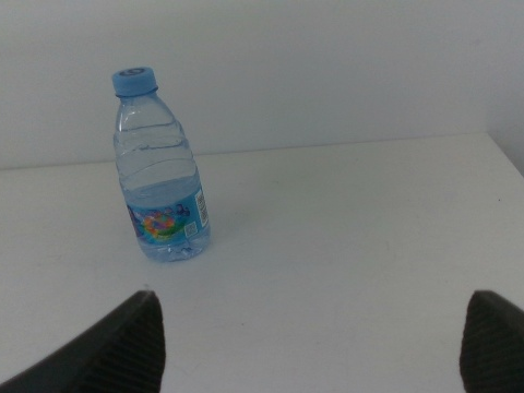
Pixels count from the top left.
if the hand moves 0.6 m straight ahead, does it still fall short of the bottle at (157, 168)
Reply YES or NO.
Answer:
NO.
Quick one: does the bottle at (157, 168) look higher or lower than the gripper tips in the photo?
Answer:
Higher.
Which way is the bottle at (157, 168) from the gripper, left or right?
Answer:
Left.
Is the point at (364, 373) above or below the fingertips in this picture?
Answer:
Below.
